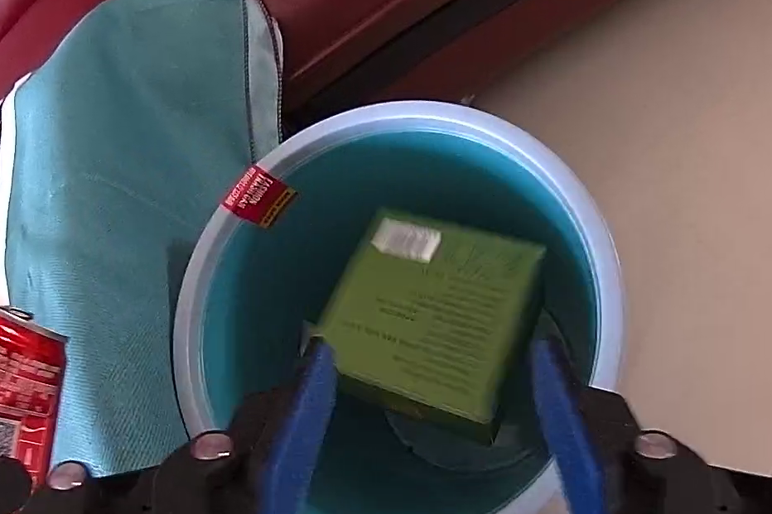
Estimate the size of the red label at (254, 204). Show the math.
Physical size: about 3.2 cm
Edges: (242, 220), (275, 177)
Size in the image = sqrt((275 - 242)^2 + (220 - 177)^2) = 54 px
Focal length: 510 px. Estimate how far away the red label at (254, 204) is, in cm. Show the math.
Distance from the camera = focal length * physical size / size in the image = 510 * 3.2 / 54 = 30.2 cm
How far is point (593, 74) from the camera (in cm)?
73.4
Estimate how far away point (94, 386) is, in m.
0.195
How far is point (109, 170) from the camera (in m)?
0.283
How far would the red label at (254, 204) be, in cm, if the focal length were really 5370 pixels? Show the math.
Distance from the camera = focal length * physical size / size in the image = 5370 * 3.2 / 54 = 318.2 cm
